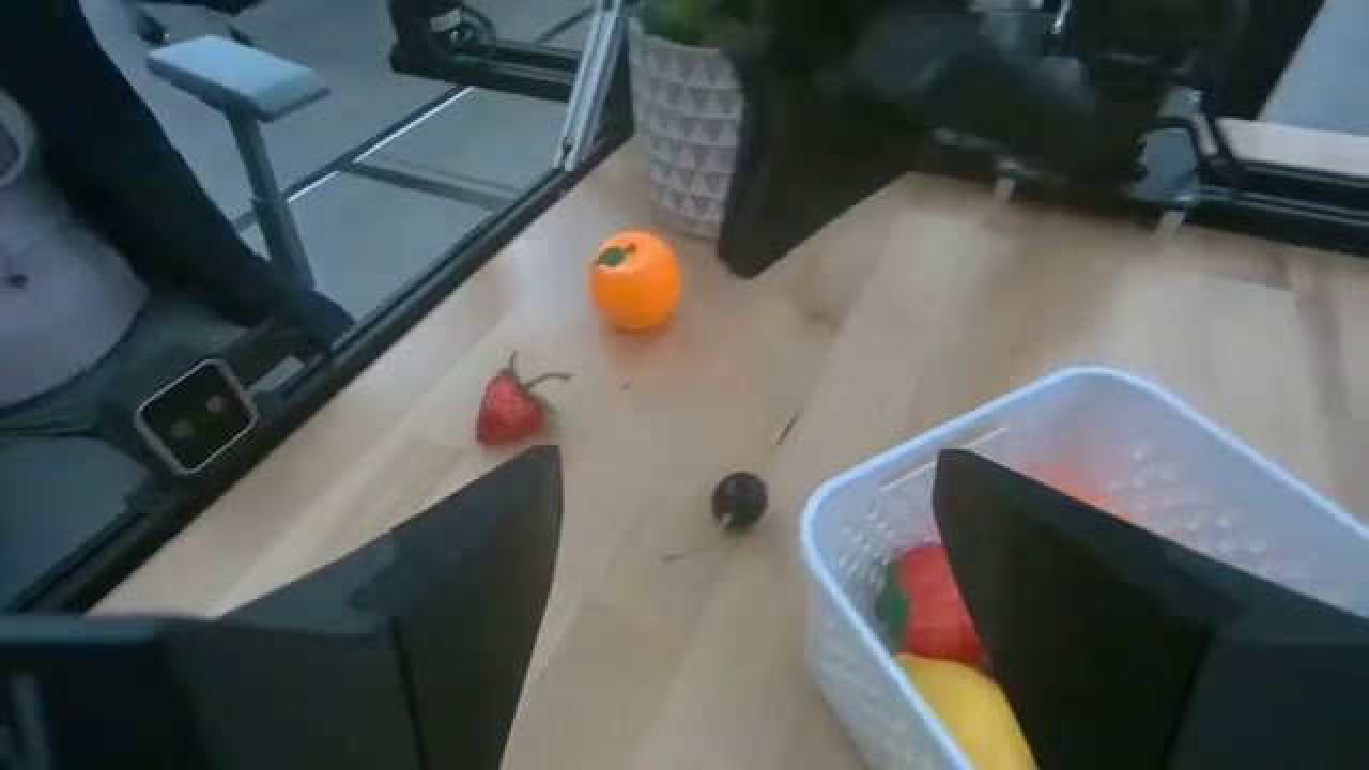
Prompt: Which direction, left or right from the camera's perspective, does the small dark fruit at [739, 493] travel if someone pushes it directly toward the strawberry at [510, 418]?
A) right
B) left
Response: B)

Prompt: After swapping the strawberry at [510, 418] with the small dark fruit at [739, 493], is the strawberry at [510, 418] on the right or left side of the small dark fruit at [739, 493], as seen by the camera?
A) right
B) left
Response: A)

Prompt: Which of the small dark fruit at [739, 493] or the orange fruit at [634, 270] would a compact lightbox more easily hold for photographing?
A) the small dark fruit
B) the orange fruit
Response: A)

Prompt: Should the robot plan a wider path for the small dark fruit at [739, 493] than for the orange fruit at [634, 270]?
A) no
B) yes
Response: A)

